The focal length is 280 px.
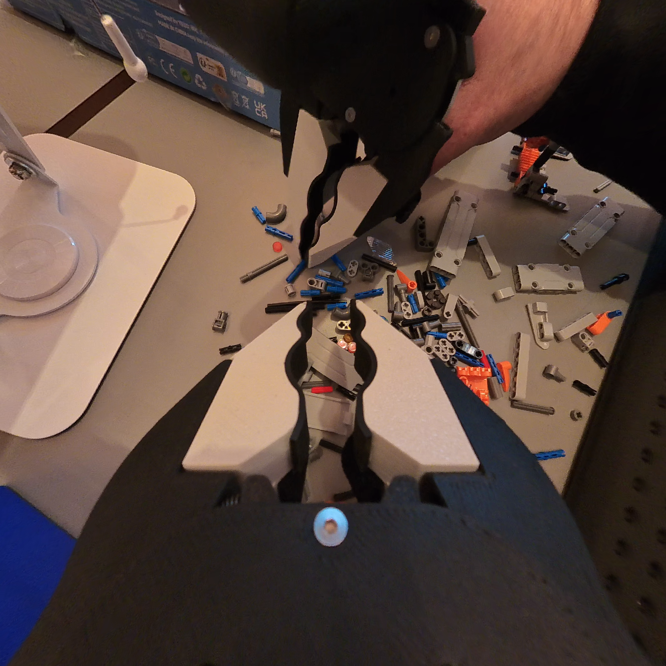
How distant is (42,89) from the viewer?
260 mm

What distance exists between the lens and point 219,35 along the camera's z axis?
0.064m

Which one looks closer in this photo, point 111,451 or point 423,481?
point 423,481

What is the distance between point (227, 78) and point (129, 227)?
0.501ft

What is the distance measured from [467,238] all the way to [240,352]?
0.223 metres

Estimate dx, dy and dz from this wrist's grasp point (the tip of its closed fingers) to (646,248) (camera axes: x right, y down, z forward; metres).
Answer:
(0.294, -0.064, 0.110)

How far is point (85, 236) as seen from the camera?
22.0 centimetres

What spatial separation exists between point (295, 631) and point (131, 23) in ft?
1.311

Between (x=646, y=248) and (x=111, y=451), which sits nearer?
(x=111, y=451)

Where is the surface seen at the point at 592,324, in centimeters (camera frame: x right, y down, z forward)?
(21.7, -0.7, 23.3)

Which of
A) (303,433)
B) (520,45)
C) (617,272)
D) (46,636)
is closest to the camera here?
(46,636)

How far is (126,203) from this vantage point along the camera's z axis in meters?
0.234

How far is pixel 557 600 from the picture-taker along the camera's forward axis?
0.135 ft

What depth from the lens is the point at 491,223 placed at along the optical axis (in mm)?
259

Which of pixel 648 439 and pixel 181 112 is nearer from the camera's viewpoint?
pixel 648 439

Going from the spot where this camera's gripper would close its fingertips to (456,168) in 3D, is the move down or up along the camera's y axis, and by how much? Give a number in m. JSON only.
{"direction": "up", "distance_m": 0.145}

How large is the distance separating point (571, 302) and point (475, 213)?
114mm

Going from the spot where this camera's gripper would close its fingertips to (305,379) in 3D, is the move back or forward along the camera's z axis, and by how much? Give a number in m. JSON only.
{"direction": "forward", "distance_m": 0.053}

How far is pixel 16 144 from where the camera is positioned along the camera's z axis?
196 millimetres

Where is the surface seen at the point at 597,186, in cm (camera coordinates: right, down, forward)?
(26.2, -14.5, 27.7)

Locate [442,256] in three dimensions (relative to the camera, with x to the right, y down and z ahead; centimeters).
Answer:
(9.1, -6.3, 23.1)

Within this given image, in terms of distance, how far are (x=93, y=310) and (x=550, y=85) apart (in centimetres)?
32.0

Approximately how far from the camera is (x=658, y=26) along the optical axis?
0.418ft

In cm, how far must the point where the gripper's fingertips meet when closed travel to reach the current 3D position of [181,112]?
26.7

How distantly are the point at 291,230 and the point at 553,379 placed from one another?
0.817 ft

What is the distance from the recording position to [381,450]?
68mm

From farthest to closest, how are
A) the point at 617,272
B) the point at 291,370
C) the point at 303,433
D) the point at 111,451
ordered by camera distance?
1. the point at 617,272
2. the point at 111,451
3. the point at 291,370
4. the point at 303,433
